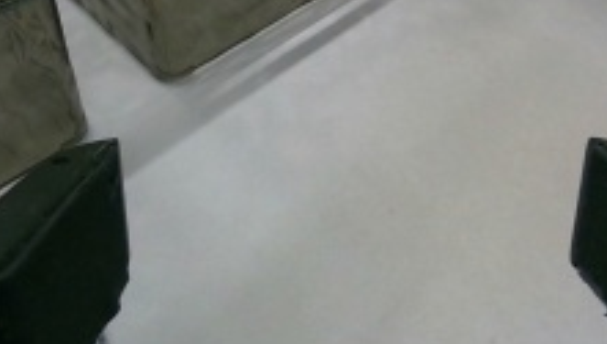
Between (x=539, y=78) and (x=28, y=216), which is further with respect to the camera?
(x=539, y=78)

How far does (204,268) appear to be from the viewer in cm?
20.7

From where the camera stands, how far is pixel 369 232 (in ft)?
0.724

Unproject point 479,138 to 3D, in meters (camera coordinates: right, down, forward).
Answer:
(0.074, -0.014, 0.250)

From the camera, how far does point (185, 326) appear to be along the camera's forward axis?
19.6 centimetres

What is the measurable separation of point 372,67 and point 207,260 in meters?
0.117

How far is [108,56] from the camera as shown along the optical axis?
0.257 m

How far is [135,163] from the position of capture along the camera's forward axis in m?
0.228

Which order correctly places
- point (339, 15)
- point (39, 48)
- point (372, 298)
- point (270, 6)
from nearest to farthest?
point (39, 48), point (372, 298), point (270, 6), point (339, 15)

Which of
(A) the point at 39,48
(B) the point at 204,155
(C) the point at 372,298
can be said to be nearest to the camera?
(A) the point at 39,48

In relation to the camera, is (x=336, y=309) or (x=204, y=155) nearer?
(x=336, y=309)

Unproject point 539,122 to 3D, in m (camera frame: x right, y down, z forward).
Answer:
(0.103, -0.022, 0.258)

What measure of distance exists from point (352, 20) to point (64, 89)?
0.460 ft

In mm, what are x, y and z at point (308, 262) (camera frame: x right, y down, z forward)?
(2, 31, 212)

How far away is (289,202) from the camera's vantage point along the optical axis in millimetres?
225

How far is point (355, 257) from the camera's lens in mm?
215

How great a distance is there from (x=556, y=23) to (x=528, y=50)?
0.029 metres

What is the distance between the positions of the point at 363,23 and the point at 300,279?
0.443 feet

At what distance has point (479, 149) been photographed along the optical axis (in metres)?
0.247

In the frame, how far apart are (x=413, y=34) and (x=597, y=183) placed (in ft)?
0.672

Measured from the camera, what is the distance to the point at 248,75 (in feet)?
0.846

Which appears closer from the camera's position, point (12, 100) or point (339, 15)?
point (12, 100)

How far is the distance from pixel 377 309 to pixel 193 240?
0.068 meters
